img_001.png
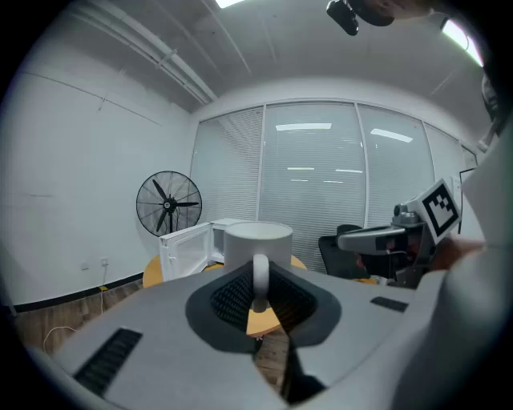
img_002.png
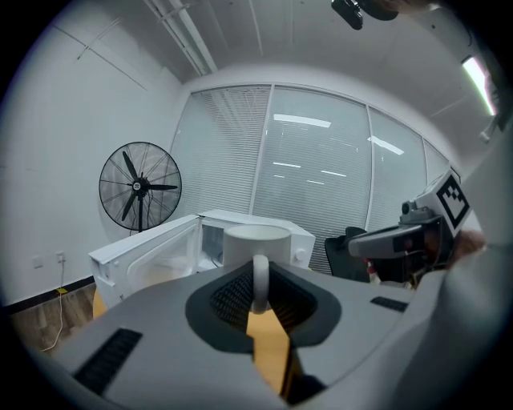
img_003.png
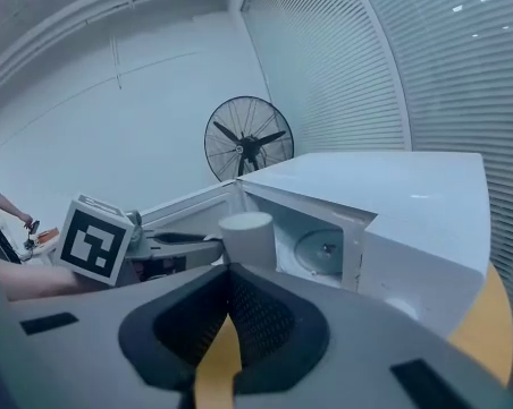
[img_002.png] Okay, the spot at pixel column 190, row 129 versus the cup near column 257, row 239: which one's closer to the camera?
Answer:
cup near column 257, row 239
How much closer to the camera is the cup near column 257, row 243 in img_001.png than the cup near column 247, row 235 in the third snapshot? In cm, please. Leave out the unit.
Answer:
11.4
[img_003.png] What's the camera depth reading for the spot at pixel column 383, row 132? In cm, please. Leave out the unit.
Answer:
62.4
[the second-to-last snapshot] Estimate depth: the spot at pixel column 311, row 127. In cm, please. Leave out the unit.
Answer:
98.0
